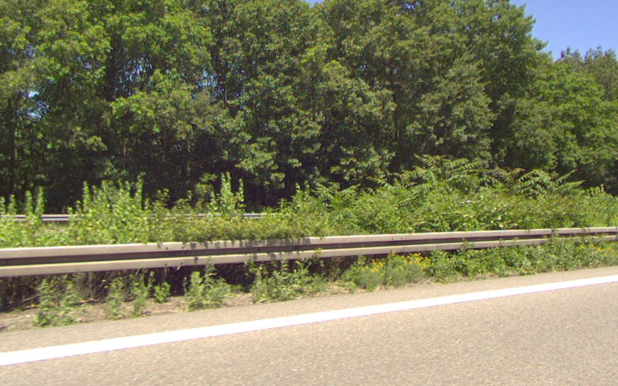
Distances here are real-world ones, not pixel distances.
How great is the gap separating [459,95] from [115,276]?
1703 inches

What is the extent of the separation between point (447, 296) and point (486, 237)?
3.68 meters

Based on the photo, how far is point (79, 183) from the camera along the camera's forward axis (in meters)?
7.35

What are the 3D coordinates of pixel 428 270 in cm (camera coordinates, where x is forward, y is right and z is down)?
(965, 198, 126)

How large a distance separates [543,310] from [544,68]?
2167 inches

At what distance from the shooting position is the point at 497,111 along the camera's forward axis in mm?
49714

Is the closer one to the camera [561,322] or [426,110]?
[561,322]

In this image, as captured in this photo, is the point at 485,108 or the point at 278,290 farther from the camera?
the point at 485,108

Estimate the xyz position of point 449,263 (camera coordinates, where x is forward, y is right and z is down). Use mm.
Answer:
(9892, 2364, 1170)

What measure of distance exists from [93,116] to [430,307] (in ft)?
96.4

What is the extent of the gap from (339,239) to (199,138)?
3638 cm

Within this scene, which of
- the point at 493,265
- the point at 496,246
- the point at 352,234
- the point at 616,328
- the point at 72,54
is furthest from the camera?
the point at 72,54

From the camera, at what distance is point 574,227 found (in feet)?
42.1

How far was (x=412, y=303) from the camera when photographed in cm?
695

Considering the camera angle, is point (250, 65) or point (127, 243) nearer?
point (127, 243)

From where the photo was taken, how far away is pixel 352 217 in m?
9.76

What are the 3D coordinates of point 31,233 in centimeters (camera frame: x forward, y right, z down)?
(597, -324, 47)

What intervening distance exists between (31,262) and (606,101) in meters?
63.8

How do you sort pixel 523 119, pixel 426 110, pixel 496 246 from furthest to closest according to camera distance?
pixel 523 119 → pixel 426 110 → pixel 496 246

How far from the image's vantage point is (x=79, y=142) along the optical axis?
33.5 m

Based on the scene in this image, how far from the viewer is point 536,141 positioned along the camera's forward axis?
49.8 metres

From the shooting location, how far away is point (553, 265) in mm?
11076

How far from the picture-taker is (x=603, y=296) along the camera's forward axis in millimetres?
8194
